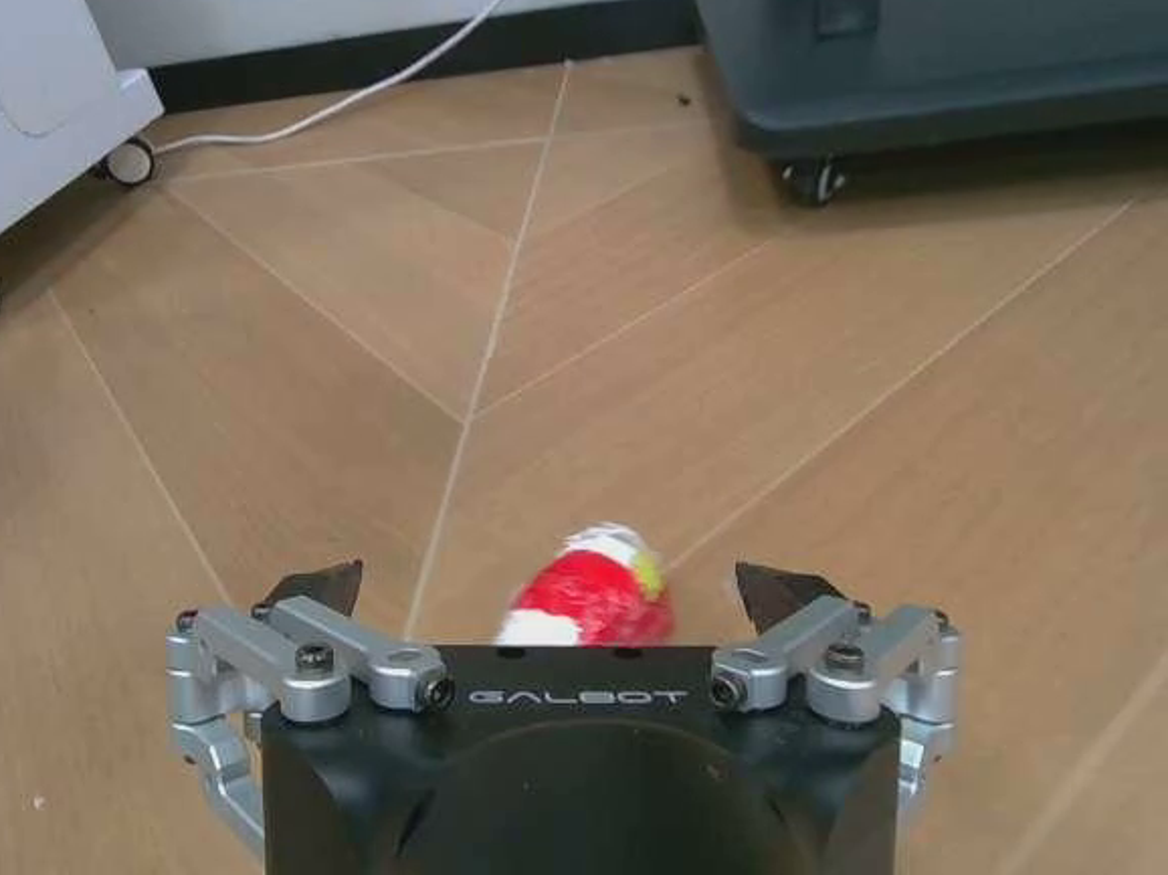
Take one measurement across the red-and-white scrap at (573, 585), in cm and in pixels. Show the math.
True size ≈ 4.7 cm
Edges: (524, 585), (665, 585)
Size in pixels = 665 - 524 = 141 px
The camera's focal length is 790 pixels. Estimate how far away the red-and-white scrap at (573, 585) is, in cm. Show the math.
Distance = focal length · true size / size in pixels = 790 · 4.7 / 141 = 26.3 cm
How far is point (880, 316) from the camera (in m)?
0.428
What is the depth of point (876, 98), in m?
0.450
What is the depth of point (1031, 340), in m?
0.391
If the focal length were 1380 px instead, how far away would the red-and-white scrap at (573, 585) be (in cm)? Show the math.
Distance = focal length · true size / size in pixels = 1380 · 4.7 / 141 = 46.0 cm
